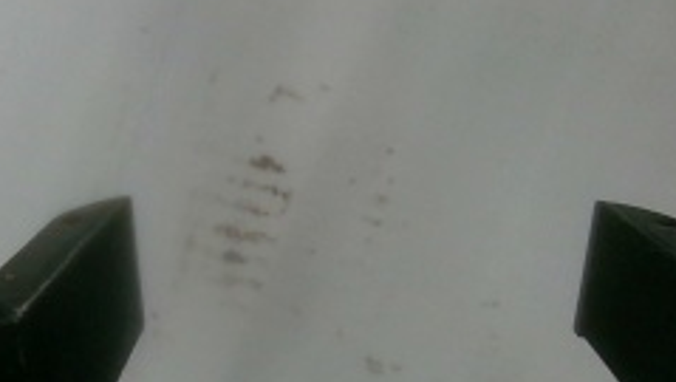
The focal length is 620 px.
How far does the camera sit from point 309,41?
28.4 cm

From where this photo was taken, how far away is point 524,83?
28.4 cm

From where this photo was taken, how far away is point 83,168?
28.0 cm

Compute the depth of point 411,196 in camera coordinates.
28.0 cm

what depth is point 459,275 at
27.9 cm

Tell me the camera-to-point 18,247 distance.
27.7 cm

